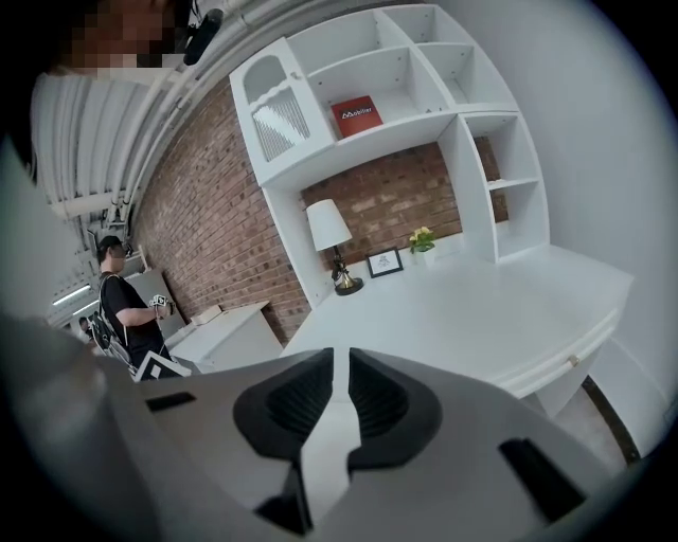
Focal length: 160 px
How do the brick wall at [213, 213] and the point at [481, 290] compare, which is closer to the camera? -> Of the point at [481, 290] and the brick wall at [213, 213], the one nearer the lens is the point at [481, 290].
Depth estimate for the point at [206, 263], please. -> Looking through the camera, the point at [206, 263] is about 117.2 cm away.
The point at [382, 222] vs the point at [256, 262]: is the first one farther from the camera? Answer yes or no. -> no
